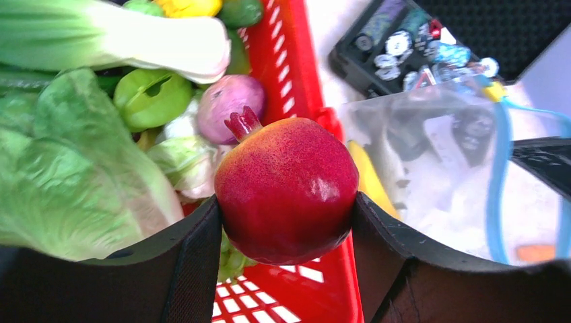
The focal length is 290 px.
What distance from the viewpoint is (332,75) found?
0.527 metres

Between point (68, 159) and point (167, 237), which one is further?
point (68, 159)

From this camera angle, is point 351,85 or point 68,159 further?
point 351,85

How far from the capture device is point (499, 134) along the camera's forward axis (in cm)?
24.1

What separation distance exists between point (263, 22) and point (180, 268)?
0.902ft

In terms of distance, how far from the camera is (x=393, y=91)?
49.1cm

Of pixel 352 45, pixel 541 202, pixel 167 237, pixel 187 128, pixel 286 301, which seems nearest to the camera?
pixel 167 237

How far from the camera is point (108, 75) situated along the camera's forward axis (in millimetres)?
265

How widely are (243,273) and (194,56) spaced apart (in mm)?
230

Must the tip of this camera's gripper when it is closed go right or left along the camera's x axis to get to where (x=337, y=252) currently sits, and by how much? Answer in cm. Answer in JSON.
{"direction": "right", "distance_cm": 3.2}

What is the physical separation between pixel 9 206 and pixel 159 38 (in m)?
0.166

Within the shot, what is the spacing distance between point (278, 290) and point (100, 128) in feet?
0.640

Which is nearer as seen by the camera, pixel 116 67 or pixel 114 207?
pixel 114 207

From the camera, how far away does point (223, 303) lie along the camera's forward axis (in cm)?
25.5

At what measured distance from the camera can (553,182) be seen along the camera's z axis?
0.786ft

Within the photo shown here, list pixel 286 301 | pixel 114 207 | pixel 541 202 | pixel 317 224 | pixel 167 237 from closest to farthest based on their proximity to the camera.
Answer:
pixel 167 237
pixel 317 224
pixel 114 207
pixel 286 301
pixel 541 202

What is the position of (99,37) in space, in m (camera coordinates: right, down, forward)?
(-0.155, -0.101, 0.235)

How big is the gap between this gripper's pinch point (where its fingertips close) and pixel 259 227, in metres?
0.034

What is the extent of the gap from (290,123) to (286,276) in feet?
0.579

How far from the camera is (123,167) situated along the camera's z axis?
220mm

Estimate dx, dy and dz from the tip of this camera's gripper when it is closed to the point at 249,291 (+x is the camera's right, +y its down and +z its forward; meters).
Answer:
(-0.039, 0.106, 0.131)

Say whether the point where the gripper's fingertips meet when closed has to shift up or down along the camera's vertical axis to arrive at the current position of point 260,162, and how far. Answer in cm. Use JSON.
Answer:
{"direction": "up", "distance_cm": 1.9}

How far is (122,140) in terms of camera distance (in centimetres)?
22.6

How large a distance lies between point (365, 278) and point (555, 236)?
27.61 inches

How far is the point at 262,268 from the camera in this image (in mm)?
310

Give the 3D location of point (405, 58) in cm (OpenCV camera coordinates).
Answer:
(20.5, -18.5, 51.7)

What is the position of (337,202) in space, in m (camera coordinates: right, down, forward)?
(0.020, 0.017, 0.121)
